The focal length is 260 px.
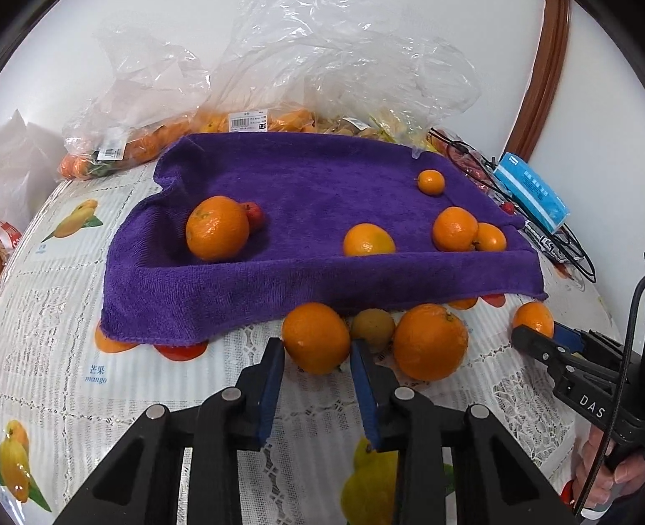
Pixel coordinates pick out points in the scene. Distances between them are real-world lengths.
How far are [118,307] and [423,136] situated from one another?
342mm

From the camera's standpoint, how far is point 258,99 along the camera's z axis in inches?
10.93

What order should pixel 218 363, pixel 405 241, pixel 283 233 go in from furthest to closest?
1. pixel 405 241
2. pixel 283 233
3. pixel 218 363

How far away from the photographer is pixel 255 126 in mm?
304

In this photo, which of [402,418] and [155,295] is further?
[155,295]

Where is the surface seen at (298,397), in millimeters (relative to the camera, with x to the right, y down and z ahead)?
(-12, 67, 114)

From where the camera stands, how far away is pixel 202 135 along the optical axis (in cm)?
23.3

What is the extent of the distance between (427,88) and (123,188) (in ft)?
1.129

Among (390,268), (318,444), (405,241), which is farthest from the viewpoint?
(405,241)

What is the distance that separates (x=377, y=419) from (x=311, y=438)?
5.7 centimetres

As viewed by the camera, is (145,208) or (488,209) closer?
(145,208)

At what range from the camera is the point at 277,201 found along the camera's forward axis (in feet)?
0.710

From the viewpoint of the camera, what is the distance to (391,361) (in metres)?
0.136

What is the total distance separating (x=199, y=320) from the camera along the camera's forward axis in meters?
0.114

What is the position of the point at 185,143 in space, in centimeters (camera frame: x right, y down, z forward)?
(-11.9, -10.7, 18.5)

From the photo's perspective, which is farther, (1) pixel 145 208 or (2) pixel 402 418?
(1) pixel 145 208

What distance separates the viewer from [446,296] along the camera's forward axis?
170 millimetres

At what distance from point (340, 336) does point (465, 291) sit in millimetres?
120

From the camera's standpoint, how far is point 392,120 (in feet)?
0.961

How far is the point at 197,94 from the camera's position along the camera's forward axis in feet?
0.627

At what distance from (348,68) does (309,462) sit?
0.363m

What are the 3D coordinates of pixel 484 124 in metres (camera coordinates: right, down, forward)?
(0.399, -0.349, 0.470)

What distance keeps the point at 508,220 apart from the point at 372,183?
0.159 meters
